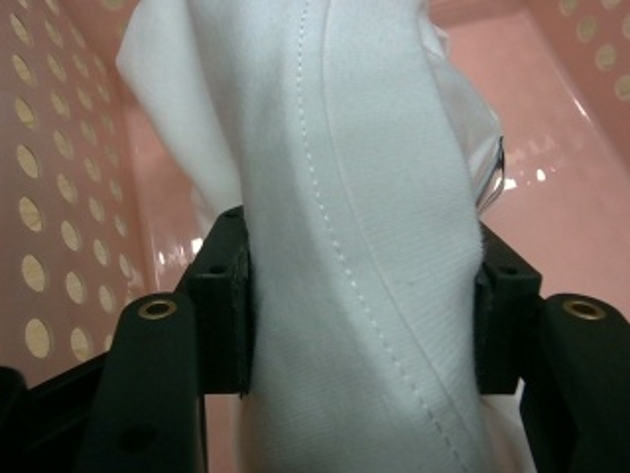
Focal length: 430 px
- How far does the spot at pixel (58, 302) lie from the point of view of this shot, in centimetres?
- Measured from the camera, the spot at pixel (58, 302) is 10.1cm away.
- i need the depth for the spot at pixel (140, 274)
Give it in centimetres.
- The distance from the camera to the spot at pixel (140, 274) is 15.7cm.
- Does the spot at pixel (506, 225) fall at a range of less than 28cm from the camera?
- Yep.
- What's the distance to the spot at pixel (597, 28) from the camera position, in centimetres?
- The camera is separated from the spot at pixel (597, 28) by 16.5cm.
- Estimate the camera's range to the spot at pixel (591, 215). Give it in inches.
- Relative to the camera, the spot at pixel (591, 215) sits at a depth of 6.5in.
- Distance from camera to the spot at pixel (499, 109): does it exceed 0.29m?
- Nope.
